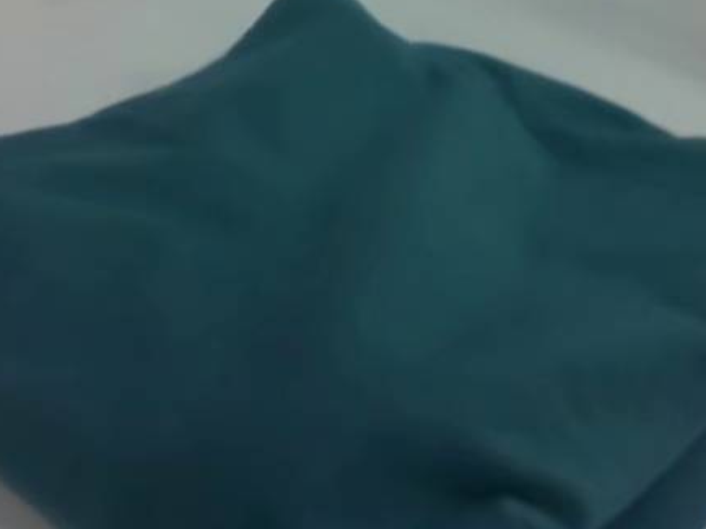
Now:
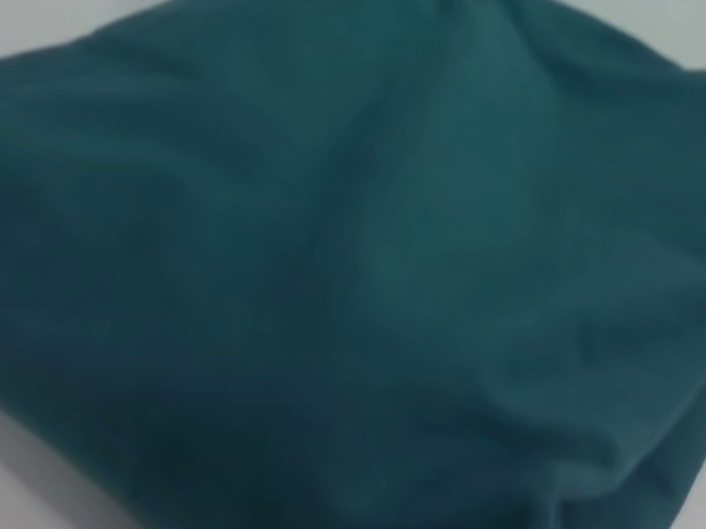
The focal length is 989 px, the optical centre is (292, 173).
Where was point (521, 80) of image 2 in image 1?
[514, 153]
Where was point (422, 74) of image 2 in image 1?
[411, 144]
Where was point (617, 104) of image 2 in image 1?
[613, 179]
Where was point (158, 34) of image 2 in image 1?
[151, 111]
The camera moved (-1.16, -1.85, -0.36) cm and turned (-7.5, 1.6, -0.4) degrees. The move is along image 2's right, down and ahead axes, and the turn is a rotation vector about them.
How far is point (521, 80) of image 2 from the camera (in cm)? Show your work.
Match in image 1: (514, 153)
Lens distortion: small
Corrected for the turn = (514, 153) rotated by (7.5, -1.6, 0.4) degrees = (488, 24)
Parallax in y = 24 - 80 = -56 px
Pixels from centre = 24 - 173 = -149 px
Depth = (focal length × move down - pixels from centre × move ahead) / parallax = (989 × (-1.85) - (-149) × (-0.36)) / (-56) = (-1829.65 - 53.64) / (-56) = -1883.29 / (-56) = 33.6 cm
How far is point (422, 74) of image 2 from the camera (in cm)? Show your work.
Match in image 1: (411, 144)
Lens distortion: small
Corrected for the turn = (411, 144) rotated by (7.5, -1.6, 0.4) degrees = (385, 14)
Parallax in y = 14 - 74 = -60 px
Pixels from centre = 14 - 173 = -159 px
Depth = (focal length × move down - pixels from centre × move ahead) / parallax = (989 × (-1.85) - (-159) × (-0.36)) / (-60) = (-1829.65 - 57.24) / (-60) = -1886.89 / (-60) = 31.4 cm
